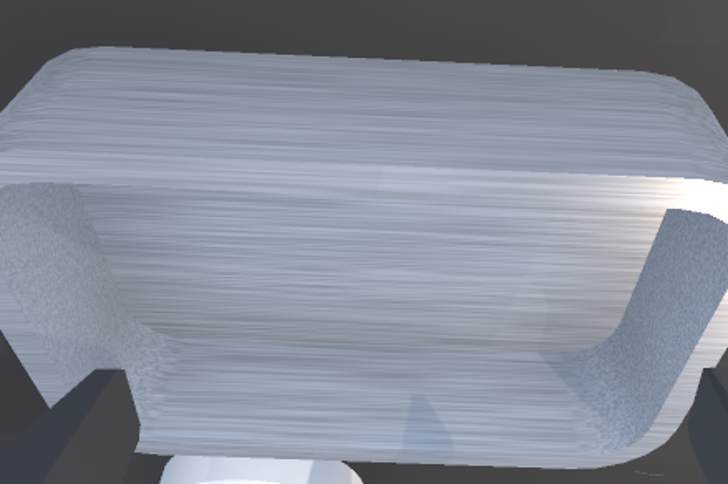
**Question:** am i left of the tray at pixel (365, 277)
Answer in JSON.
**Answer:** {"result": false}

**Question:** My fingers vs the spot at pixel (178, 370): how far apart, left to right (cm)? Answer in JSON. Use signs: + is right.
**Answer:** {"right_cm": -7.4}

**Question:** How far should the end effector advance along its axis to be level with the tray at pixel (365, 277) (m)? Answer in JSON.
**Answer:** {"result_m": 0.082}

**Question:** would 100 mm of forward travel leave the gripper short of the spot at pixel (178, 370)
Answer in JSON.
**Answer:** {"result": false}

